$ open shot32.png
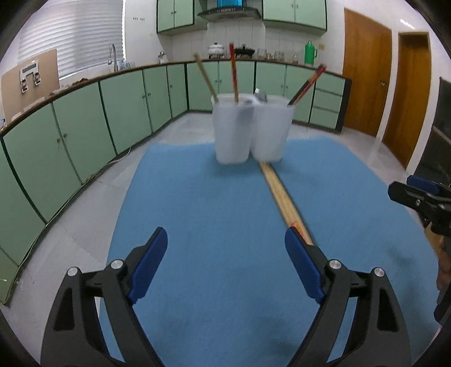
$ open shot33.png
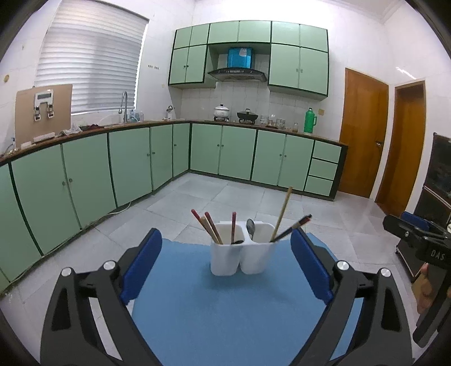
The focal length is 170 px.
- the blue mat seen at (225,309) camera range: 29.9 centimetres.
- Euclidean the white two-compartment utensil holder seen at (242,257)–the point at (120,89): 221.2 centimetres.
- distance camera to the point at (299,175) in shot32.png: 31.1 centimetres.
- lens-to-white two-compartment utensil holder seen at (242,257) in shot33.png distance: 38.0 centimetres.
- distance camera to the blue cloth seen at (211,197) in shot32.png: 26.7 centimetres.
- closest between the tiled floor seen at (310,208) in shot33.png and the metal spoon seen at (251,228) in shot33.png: The metal spoon.
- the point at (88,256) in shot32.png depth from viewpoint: 64.2 centimetres.
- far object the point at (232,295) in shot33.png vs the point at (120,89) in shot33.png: The point at (120,89) in shot33.png.
